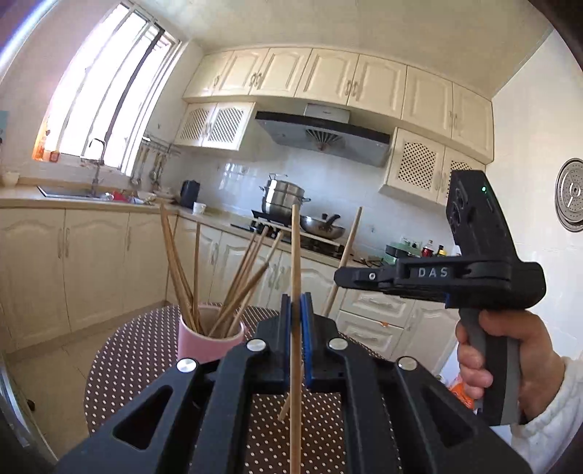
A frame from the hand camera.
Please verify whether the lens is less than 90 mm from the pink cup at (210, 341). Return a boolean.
false
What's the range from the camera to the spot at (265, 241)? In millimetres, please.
1280 mm
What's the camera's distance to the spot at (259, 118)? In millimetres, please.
1353 mm
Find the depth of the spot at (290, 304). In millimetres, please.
113 mm
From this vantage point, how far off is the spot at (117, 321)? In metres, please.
1.035 m
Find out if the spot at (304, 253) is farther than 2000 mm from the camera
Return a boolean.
false
